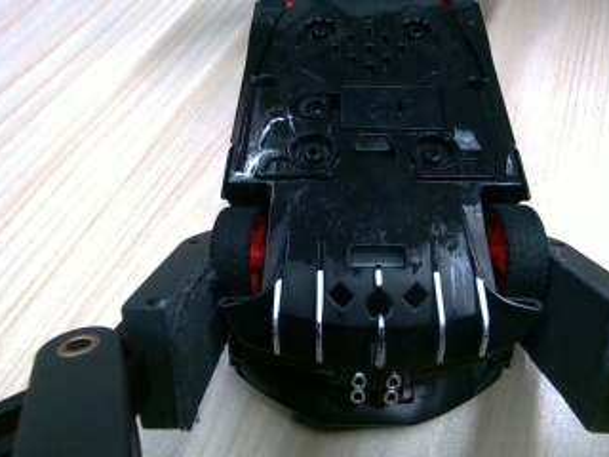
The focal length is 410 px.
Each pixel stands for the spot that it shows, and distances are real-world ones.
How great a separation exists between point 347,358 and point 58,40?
0.660ft

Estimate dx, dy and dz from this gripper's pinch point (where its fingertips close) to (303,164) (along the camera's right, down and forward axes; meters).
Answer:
(-0.018, -0.019, -0.030)

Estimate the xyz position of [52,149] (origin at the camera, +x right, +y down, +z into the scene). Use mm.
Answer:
(-93, -29, 157)

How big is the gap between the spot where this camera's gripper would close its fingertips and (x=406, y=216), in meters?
0.040

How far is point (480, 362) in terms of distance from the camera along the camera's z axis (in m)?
0.078

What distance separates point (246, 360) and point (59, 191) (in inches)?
4.04

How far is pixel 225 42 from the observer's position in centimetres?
17.4

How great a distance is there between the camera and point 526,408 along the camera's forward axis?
0.091 m

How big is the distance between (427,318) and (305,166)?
0.036 m

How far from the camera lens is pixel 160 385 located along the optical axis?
6.5 cm

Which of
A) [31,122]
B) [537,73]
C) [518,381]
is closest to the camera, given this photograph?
[518,381]

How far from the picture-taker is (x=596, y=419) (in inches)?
2.51

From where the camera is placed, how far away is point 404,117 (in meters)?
0.085

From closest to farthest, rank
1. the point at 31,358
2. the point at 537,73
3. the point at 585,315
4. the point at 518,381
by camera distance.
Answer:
the point at 585,315 → the point at 518,381 → the point at 31,358 → the point at 537,73

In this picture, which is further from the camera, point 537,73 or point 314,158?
point 537,73

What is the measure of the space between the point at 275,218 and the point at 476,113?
0.156 ft

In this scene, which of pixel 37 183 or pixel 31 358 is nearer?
pixel 31 358

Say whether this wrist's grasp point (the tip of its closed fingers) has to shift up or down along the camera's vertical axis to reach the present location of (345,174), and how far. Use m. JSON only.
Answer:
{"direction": "up", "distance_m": 0.017}

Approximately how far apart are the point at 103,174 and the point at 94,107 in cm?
3.6

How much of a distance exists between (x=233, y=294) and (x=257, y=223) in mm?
14

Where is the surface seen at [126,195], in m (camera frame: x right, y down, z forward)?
(-0.059, -0.011, 0.141)

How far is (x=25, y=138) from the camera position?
0.162 meters

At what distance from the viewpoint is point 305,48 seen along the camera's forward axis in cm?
9.8

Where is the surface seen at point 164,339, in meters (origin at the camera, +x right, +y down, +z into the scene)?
(-0.021, 0.017, 0.063)

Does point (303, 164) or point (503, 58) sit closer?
point (303, 164)

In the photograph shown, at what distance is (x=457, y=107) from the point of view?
8.5 centimetres

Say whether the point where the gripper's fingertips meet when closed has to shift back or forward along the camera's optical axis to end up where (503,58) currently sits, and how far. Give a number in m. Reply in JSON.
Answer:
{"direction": "forward", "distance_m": 0.036}
